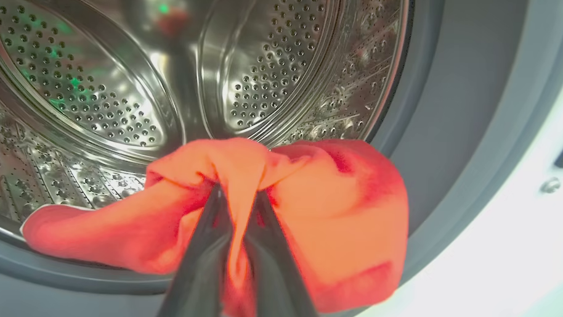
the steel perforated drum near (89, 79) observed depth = 0.396 m
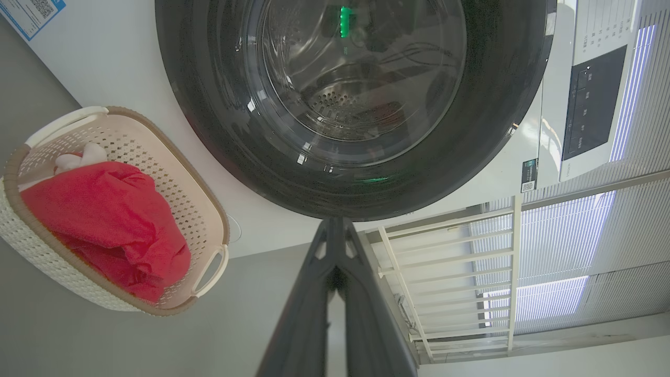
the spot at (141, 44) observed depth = 0.345 m
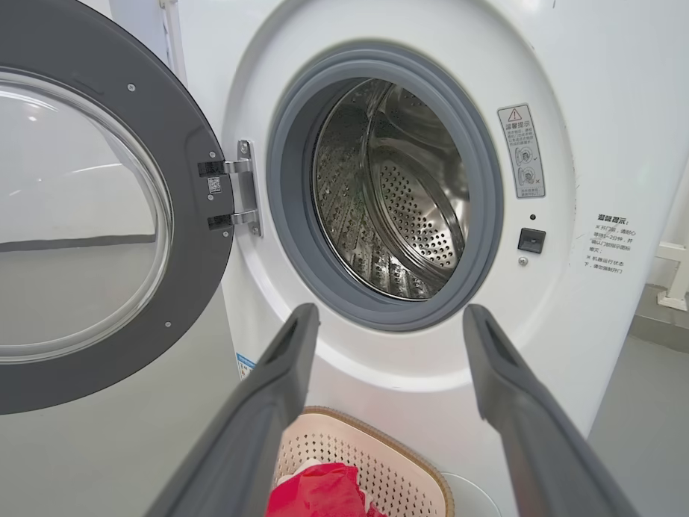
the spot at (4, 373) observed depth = 0.429 m
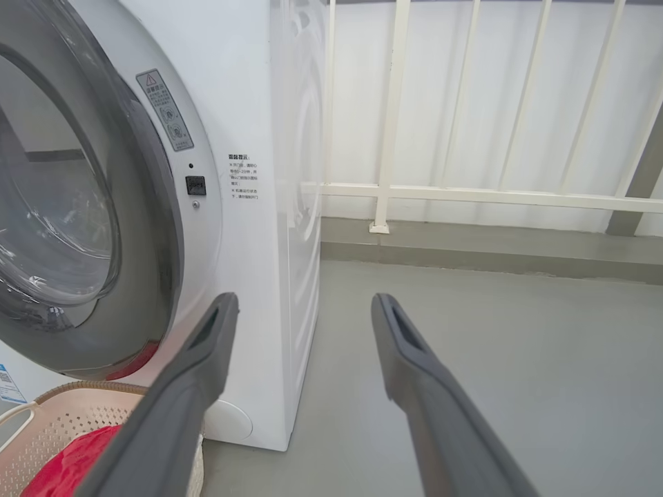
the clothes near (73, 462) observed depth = 0.362 m
